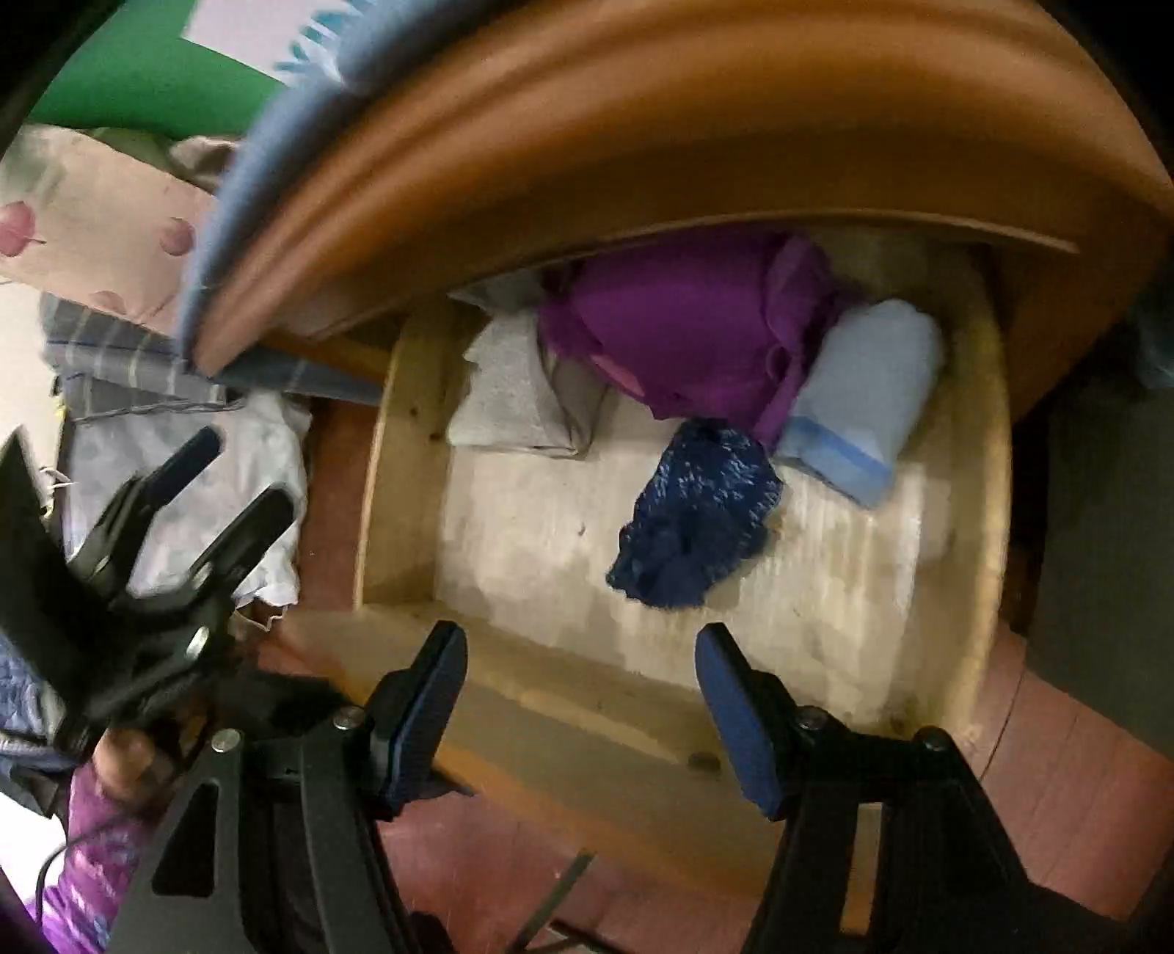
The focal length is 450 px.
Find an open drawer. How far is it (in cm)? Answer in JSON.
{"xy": [400, 470], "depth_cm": 31.4}
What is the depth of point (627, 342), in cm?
20.4
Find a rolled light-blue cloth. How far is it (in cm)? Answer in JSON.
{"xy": [863, 401], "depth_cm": 16.1}
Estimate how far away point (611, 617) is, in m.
0.26
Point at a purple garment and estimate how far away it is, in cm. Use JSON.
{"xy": [683, 323], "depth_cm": 19.5}
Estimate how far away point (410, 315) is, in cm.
29.9
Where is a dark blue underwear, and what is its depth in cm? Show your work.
Pixel: (694, 514)
Edges: (653, 607), (748, 437)
Span in pixels = sqrt((748 - 653)^2 + (607 - 437)^2) = 195 px
Actual span ≈ 9.4 cm
Depth = focal length * actual span / span in pixels = 450 * 9.4 / 195 = 21.7 cm
